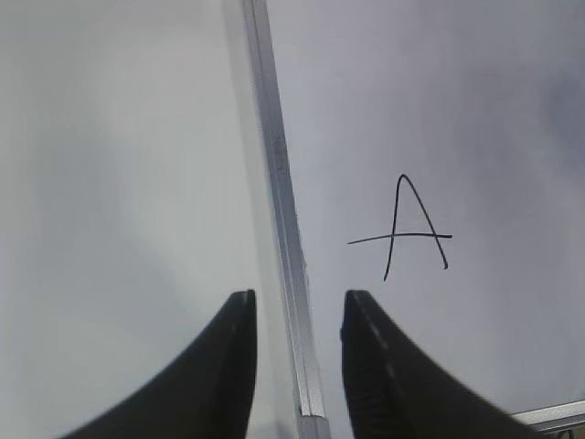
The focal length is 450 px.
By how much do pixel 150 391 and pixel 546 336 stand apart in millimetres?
411

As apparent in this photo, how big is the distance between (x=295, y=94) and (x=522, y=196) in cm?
21.6

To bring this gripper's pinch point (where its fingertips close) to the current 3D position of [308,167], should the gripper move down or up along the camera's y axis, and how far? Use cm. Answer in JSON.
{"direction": "up", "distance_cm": 6.3}

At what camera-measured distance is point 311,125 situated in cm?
38.2

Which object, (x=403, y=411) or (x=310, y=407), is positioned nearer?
(x=403, y=411)

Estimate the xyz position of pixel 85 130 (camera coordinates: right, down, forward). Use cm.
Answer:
(-17.0, -6.1, 37.2)

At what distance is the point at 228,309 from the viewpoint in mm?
103

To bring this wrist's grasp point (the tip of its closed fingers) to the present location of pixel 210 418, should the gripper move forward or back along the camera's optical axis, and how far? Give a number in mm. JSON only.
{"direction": "back", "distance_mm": 55}

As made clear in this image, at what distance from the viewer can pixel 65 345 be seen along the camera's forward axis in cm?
36.8

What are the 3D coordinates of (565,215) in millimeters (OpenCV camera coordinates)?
(239, 10, 398)

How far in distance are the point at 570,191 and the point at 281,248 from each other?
10.18 inches

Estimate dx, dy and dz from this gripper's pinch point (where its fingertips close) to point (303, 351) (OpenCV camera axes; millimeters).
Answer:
(6, 90, 252)

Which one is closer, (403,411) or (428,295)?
(403,411)

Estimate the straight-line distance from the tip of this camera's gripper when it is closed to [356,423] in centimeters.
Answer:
2.8

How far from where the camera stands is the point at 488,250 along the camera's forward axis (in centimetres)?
39.2

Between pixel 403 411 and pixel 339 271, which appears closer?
pixel 403 411

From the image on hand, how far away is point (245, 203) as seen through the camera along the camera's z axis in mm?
381

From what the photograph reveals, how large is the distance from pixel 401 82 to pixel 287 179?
0.129m

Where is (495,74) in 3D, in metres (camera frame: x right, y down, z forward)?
(0.177, -0.113, 0.394)

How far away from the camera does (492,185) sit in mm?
393

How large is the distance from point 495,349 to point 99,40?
0.424 meters

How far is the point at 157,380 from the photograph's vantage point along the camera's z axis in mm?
77

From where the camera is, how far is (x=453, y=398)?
72 mm

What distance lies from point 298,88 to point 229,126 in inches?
2.62

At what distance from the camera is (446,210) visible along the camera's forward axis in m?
0.389
